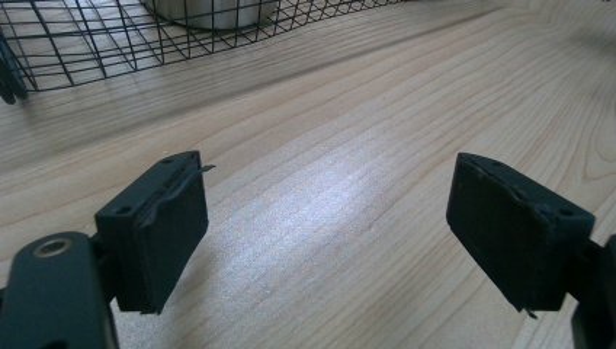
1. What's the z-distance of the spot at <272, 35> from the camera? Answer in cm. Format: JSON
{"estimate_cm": 19.6}
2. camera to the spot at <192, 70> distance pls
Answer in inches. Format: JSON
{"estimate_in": 6.5}
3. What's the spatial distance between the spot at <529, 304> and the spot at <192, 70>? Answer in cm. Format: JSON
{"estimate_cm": 16.9}
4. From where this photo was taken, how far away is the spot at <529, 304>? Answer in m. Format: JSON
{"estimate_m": 0.069}
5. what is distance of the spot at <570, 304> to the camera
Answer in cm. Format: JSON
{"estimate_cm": 12.0}
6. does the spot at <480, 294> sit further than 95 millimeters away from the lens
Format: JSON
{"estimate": true}
